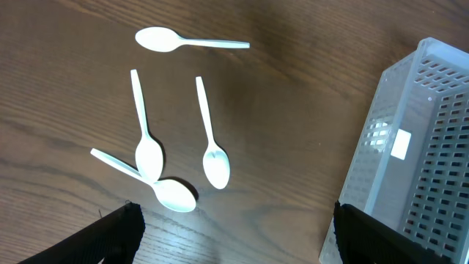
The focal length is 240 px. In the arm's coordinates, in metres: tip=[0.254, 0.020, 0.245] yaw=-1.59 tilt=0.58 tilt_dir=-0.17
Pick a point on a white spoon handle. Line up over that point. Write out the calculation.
White spoon handle: at (134, 76)
Spot straight below the gripper: (218, 175)
Offset right in the image ~ -0.128 m
Offset up in the image ~ 0.144 m
Image right, in the arm's axes = (cos(yaw), sin(yaw)) = (cos(-1.59), sin(-1.59)) = (-0.019, -1.000)
Image up, in the arm's axes = (-sin(yaw), cos(yaw)) = (1.000, -0.019)
Move = offset right * image right + offset up * image up = -0.128 * (-0.019, -1.000) + 0.144 * (1.000, -0.019) = (0.146, 0.125) m
Target = tip + move = (0.254, 0.020) + (0.146, 0.125) = (0.400, 0.145) m
Length of the move = sqrt(0.146**2 + 0.125**2) = 0.192 m
Lined up to begin with (within 0.02 m)? 0.192 >= 0.02, so no
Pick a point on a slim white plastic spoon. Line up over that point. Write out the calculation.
Slim white plastic spoon: at (174, 196)
Spot straight below the gripper: (218, 175)
Offset right in the image ~ -0.061 m
Offset up in the image ~ -0.031 m
Image right, in the arm's axes = (cos(yaw), sin(yaw)) = (cos(-1.59), sin(-1.59)) = (-0.019, -1.000)
Image up, in the arm's axes = (-sin(yaw), cos(yaw)) = (1.000, -0.019)
Move = offset right * image right + offset up * image up = -0.061 * (-0.019, -1.000) + (-0.031) * (1.000, -0.019) = (-0.030, 0.062) m
Target = tip + move = (0.254, 0.020) + (-0.030, 0.062) = (0.224, 0.082) m
Length of the move = sqrt((-0.030)**2 + 0.062**2) = 0.069 m
Lined up to begin with (within 0.02 m)? 0.069 >= 0.02, so no
